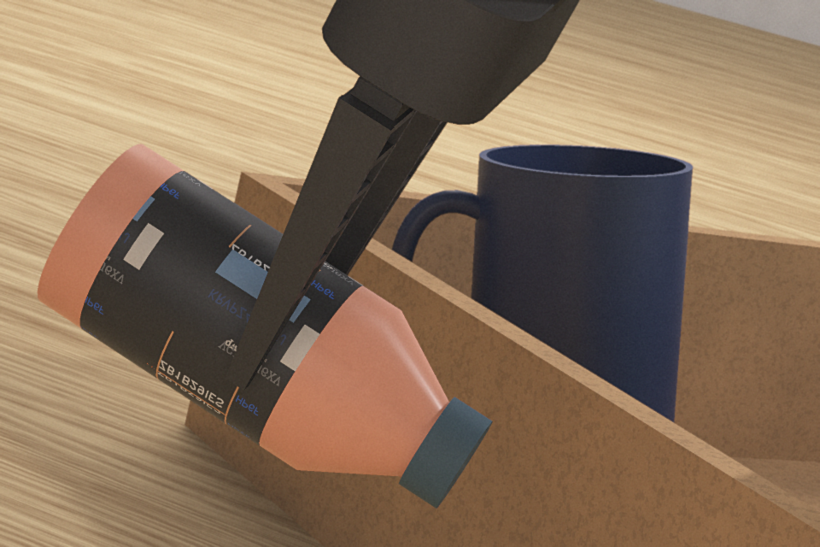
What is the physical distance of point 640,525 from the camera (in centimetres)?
75.6

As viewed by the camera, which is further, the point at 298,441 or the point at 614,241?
the point at 614,241

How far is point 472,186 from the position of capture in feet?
5.934

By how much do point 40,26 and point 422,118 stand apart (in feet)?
4.848

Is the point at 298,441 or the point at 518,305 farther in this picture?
the point at 518,305

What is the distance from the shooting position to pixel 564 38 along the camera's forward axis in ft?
10.043

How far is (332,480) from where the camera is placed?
925mm

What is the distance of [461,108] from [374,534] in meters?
0.349

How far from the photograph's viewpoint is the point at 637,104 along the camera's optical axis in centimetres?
256.1

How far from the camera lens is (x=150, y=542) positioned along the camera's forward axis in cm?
88.5

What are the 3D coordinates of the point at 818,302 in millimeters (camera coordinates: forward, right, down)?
(1191, 213, 15)

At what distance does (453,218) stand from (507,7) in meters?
0.493

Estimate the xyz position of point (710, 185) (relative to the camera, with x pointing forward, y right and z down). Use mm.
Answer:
(2105, 276, -81)

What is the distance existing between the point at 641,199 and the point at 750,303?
0.839ft

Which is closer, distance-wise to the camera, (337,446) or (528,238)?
(337,446)

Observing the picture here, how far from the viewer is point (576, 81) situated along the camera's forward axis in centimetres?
263.4

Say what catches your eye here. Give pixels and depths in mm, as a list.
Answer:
- mug [580,255]: 929 mm

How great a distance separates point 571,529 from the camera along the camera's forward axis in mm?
787
